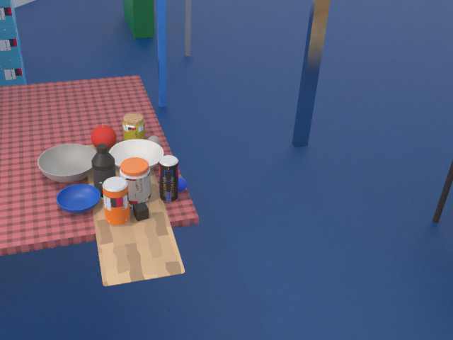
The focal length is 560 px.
Depth to the can at pixel 116,200, please. Roughly is fine.
=> about 5 ft
Does the jar at pixel 136,179 appear deeper in the image than the spot at pixel 442,279?
=> no
The jar at pixel 136,179 and the spot at pixel 442,279: distance? Roughly is fine.
=> about 5 ft
Distance of the block at pixel 141,211 from the lens? Roughly is fine.
=> about 5 ft
depth of the spot at pixel 77,211
Roughly is fine.
=> about 5 ft
How far is the spot at pixel 213,22 away from the can at pixel 116,200? Roughly is fine.
=> about 11 ft
